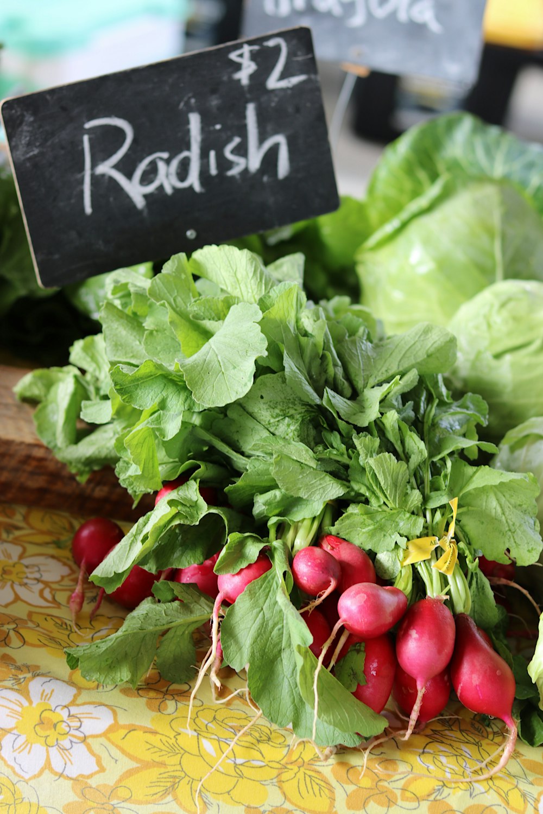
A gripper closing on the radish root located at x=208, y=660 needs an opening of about 0.005 m.
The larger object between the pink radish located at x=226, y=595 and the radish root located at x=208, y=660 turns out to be the pink radish.
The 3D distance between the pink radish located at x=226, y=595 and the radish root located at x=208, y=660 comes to 0.035 m.
